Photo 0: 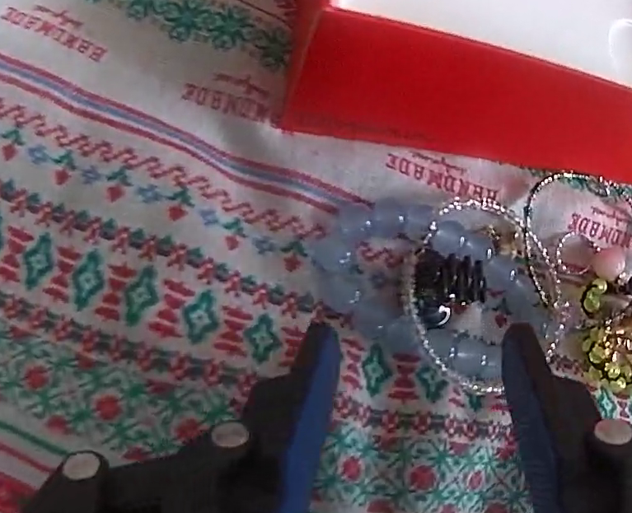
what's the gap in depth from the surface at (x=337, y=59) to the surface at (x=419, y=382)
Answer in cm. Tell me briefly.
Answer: Roughly 2.7 cm.
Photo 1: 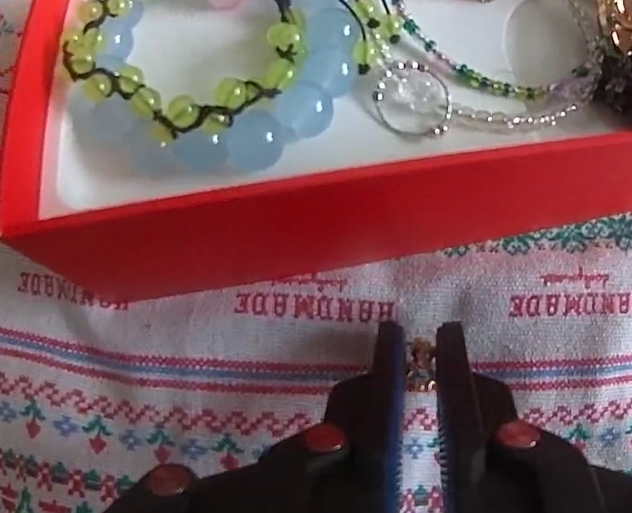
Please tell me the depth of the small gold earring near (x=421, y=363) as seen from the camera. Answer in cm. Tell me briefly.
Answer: 12.5 cm, roughly.
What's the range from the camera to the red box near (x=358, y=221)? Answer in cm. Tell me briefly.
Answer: It's 9.8 cm away.
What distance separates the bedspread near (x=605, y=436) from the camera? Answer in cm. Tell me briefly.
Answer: The camera is 11.6 cm from the bedspread near (x=605, y=436).
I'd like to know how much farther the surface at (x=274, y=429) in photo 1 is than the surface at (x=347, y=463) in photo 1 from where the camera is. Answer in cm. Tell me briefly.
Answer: Close to 4.2 cm.
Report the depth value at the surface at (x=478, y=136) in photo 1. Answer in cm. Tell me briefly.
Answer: Looks like 10.3 cm.
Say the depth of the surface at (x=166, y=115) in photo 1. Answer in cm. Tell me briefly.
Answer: 8.9 cm or so.
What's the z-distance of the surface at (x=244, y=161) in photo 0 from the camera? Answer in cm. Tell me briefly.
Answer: Depth: 15.0 cm.
